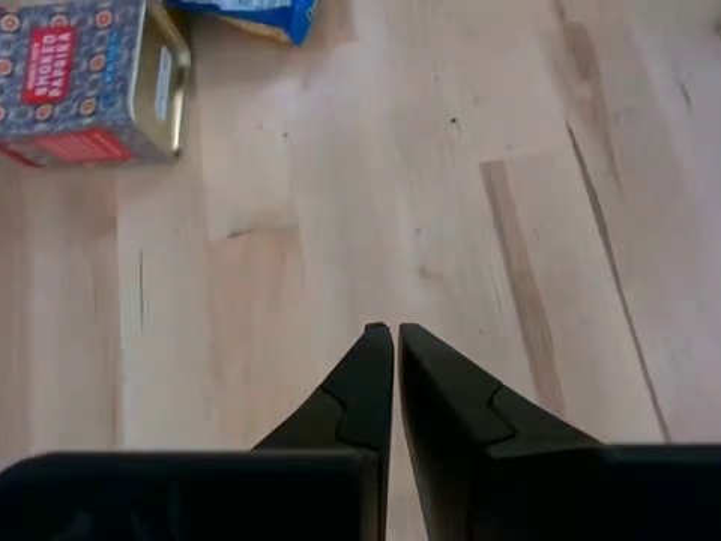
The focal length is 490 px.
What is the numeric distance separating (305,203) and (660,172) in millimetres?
161

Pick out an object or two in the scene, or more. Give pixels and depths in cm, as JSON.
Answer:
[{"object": "rectangular printed tin", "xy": [78, 81], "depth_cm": 20.9}]

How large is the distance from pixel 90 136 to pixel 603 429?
248mm

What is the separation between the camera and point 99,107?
0.669 ft

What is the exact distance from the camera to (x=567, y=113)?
0.751ft

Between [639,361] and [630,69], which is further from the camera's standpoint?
[630,69]

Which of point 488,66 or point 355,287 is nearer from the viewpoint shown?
point 355,287

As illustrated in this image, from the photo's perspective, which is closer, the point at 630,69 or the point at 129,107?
the point at 129,107

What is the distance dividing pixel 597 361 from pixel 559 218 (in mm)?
63

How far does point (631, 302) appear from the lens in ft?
0.674

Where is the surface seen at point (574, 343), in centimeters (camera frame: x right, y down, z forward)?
(8.9, 3.0, 20.4)

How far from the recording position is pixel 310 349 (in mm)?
214

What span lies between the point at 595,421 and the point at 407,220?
114 millimetres

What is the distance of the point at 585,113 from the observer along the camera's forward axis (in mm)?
228

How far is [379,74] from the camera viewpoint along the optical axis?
0.800ft

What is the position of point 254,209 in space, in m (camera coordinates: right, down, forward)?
(-0.051, -0.029, 0.233)

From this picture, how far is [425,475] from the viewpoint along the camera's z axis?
3.59 inches

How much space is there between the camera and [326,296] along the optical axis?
0.219 metres
